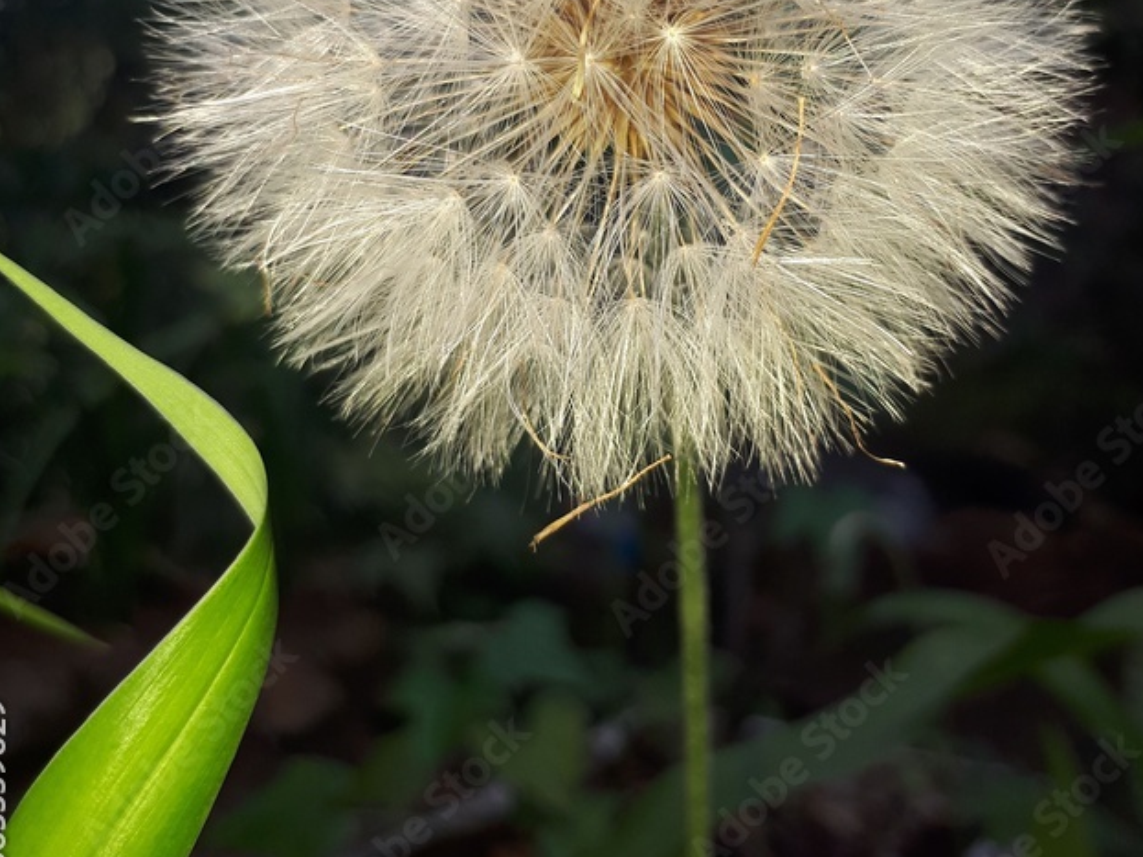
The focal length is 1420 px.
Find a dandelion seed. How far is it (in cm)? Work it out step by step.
Pixel: (632, 46)
Endpoints: (169, 83), (1079, 10)
Size in pixels = sqrt((1079 - 169)^2 + (83 - 10)^2) = 913 px
Actual size ≈ 4.5 cm
Depth = focal length * actual size / size in pixels = 1420 * 4.5 / 913 = 7.0 cm
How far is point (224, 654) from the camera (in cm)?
5.2
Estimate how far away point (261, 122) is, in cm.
7.1
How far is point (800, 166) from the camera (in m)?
0.070
